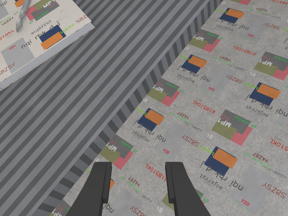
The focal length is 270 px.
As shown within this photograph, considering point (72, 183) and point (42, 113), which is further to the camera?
point (42, 113)

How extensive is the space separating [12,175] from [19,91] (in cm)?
11.5

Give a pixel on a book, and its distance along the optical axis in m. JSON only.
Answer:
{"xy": [36, 34], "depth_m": 0.388}

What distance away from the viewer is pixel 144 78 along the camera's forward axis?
0.318 m

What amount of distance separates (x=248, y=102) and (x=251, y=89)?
0.072 metres

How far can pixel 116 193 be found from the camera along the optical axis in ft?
3.935

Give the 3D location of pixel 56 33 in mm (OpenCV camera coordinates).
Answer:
(-122, -104, 379)

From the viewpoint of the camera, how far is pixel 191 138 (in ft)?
4.058

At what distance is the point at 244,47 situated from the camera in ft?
4.623

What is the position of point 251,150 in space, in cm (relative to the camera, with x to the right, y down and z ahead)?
(44.9, 17.7, 114.4)

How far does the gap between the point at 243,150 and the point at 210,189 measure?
218 millimetres

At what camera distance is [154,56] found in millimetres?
328

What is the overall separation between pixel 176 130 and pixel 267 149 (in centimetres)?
39.5

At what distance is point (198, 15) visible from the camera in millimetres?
350

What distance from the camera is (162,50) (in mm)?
329

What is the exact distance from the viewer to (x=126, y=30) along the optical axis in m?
0.363

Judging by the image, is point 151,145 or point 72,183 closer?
point 72,183
